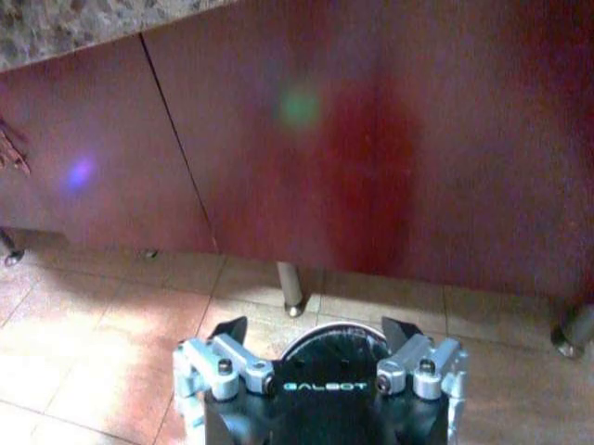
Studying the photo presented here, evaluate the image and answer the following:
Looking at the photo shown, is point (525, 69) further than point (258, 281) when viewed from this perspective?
No

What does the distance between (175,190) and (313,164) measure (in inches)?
10.77

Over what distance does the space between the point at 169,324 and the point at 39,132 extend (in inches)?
17.57

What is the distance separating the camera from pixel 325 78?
15.33 inches

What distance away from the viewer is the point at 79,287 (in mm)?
941

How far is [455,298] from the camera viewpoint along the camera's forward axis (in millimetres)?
761

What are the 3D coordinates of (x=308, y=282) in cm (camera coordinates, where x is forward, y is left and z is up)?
(84.9, -2.5, -11.4)

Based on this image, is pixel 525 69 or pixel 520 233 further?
pixel 520 233

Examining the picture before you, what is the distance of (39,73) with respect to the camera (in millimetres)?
489

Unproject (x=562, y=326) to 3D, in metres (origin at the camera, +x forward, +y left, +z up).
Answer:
(0.645, -0.567, -0.159)

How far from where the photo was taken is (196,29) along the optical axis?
390 millimetres

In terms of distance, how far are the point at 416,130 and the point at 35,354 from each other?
1.05 m

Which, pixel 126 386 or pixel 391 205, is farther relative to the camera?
pixel 126 386

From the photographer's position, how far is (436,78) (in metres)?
0.36

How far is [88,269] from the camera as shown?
0.98 m

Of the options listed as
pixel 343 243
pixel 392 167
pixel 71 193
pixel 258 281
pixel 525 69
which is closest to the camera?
pixel 525 69

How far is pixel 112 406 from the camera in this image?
0.73 meters

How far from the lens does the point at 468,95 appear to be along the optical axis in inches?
14.22

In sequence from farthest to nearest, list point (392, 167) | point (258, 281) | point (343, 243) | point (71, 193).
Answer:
point (258, 281), point (71, 193), point (343, 243), point (392, 167)

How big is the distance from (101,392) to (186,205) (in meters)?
0.47

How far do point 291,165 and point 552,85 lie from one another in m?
0.33

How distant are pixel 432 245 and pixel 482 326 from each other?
332 millimetres

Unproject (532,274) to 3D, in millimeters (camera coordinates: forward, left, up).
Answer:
(483, -376, -56)
